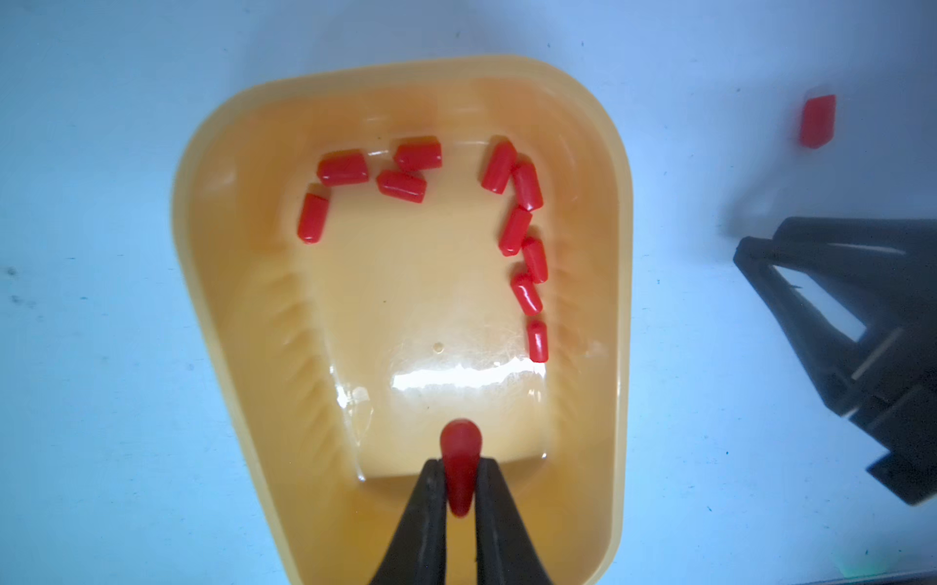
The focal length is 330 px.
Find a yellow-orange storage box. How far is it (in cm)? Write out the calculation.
Location: (238, 314)
Edges: (199, 320), (630, 320)
Span in pixels = 630 - 199 = 431 px
Physical span ≈ 16.6 cm
Depth = focal length · physical span / span in pixels = 330 · 16.6 / 431 = 12.7 cm
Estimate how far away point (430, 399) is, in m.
0.207
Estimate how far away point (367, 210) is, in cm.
17.5
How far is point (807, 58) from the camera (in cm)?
16.8
